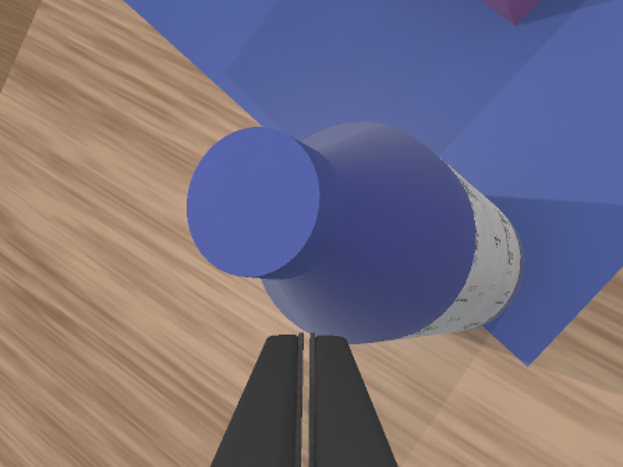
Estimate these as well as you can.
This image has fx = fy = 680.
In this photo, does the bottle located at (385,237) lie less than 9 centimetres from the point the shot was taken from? no
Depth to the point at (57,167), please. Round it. 40 centimetres.
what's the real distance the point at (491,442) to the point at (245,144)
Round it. My estimate is 21 centimetres.
